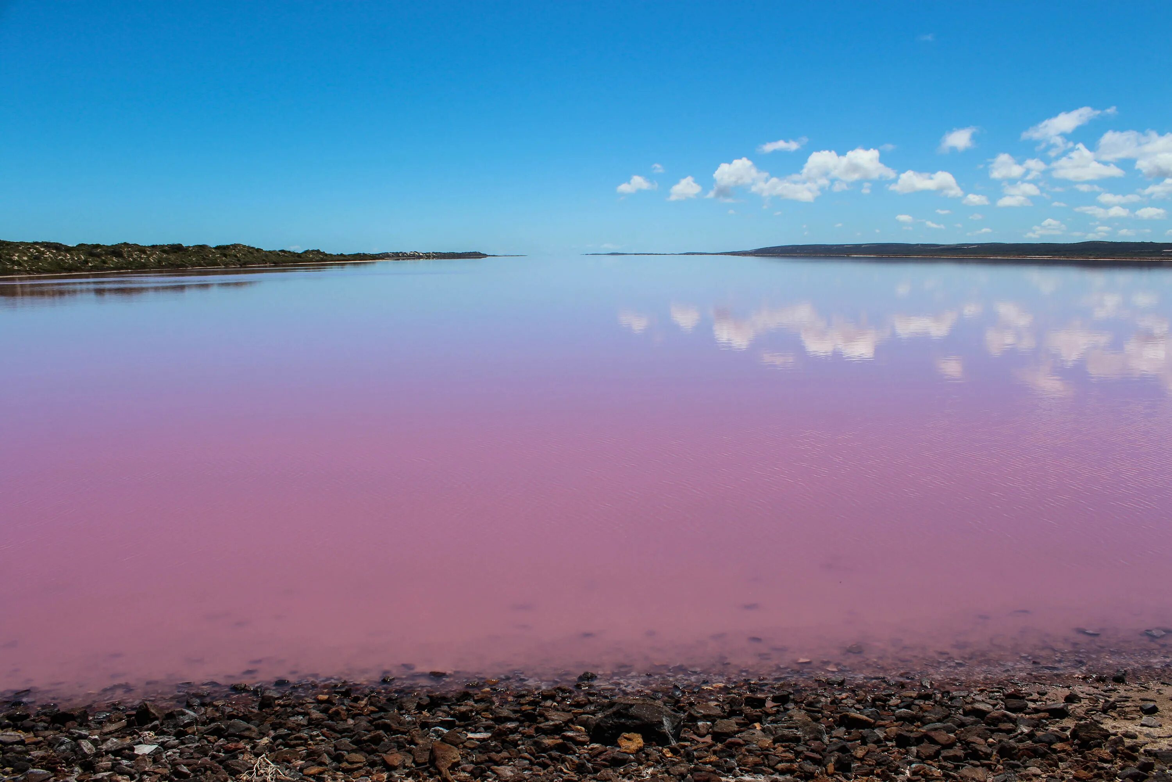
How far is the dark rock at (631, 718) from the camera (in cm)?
312.5
